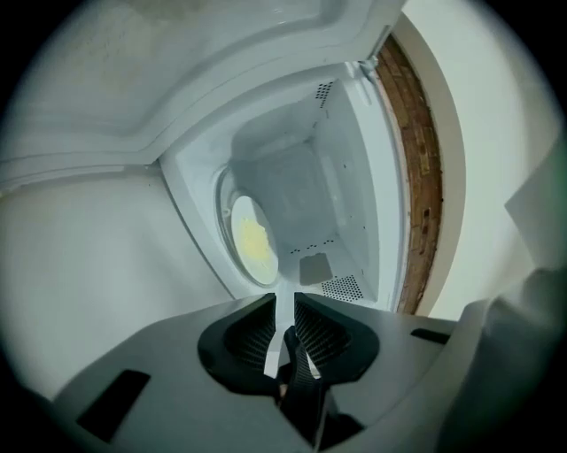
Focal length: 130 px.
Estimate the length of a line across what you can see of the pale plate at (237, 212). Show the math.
True size ≈ 15.7 cm
Opposite edges: (239, 196), (266, 287)
Apparent size = √((266 - 239)² + (287 - 196)²) = 95 px
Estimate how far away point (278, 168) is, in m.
0.329
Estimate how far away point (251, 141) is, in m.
0.202
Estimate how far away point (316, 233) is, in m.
0.378
